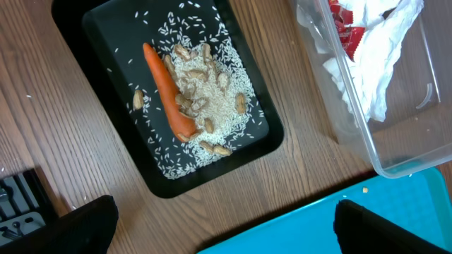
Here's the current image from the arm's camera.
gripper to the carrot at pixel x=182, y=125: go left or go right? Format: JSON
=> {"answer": "left"}
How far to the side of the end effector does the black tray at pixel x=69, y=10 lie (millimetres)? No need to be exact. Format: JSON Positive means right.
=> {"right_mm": -199}
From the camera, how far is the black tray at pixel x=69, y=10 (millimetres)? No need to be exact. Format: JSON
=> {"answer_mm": 286}
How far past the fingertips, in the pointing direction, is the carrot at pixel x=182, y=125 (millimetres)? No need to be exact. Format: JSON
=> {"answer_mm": 203}
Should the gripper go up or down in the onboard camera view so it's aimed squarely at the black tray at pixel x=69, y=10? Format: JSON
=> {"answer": "up"}
